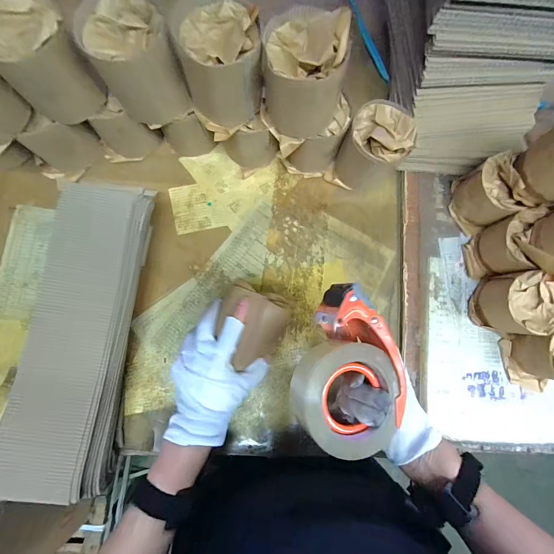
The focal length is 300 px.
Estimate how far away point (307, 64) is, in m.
0.32
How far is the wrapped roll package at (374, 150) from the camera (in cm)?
47.9
